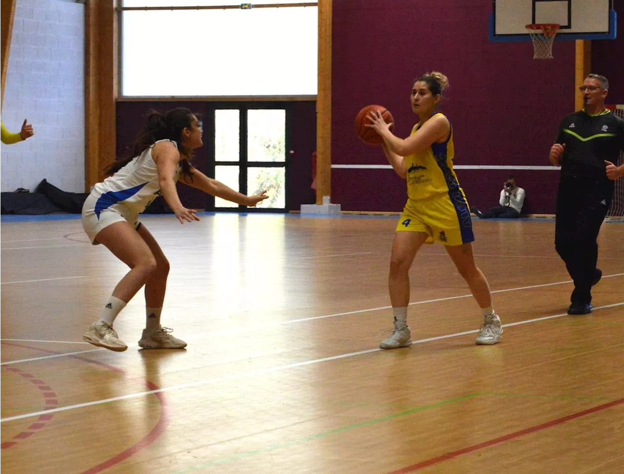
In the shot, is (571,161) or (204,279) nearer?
(571,161)

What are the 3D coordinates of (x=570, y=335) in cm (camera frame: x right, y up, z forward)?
(168, -64, 674)

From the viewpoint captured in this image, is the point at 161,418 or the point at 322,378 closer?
the point at 161,418

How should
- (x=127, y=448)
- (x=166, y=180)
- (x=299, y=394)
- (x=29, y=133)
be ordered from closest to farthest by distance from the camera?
(x=127, y=448) → (x=299, y=394) → (x=166, y=180) → (x=29, y=133)

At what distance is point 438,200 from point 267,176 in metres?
20.9

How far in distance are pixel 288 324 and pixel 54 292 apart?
2.82m

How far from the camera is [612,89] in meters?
24.0

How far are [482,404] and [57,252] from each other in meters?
9.77

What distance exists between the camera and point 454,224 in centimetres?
623

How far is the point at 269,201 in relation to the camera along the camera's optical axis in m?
27.0

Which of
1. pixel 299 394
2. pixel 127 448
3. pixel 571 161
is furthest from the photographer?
pixel 571 161

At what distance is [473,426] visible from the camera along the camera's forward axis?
13.9 ft

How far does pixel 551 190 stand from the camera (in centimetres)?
2397

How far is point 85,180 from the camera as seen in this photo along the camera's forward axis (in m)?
27.7

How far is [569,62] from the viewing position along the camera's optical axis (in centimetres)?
2366

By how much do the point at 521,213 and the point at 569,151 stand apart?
16420 mm

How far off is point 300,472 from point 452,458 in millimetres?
570

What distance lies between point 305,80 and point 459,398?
2210 centimetres

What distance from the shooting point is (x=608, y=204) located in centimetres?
818

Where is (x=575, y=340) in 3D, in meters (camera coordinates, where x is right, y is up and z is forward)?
(1.65, -0.65, 6.54)

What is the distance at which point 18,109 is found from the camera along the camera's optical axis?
82.7ft

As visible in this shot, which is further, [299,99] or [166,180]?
[299,99]

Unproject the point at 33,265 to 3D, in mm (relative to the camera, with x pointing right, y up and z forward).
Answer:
(-3146, -325, 11727)
